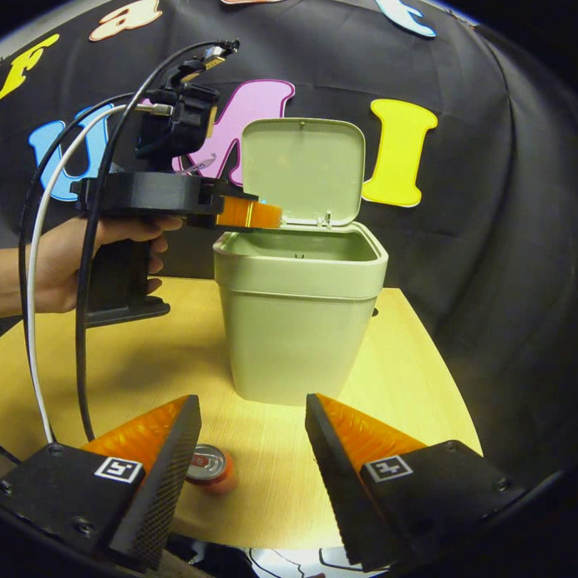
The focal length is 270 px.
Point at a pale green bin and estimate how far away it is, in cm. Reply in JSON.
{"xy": [297, 271], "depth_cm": 25.8}
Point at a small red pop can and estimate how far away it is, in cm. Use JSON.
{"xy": [212, 472], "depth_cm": 18.3}
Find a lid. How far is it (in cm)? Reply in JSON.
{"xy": [301, 153], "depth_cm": 36.0}
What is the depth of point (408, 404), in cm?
34.0
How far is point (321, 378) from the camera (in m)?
0.328
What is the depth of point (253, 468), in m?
0.270
